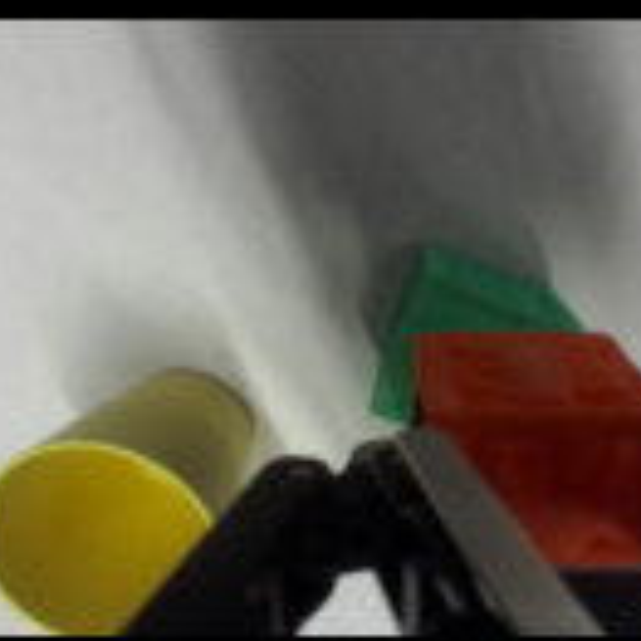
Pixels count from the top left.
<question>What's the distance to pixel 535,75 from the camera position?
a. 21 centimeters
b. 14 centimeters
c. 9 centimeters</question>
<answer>a</answer>
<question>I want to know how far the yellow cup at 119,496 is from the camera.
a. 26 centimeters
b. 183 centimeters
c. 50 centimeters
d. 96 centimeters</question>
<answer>a</answer>
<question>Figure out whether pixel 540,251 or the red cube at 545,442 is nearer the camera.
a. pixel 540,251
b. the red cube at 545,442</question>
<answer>b</answer>
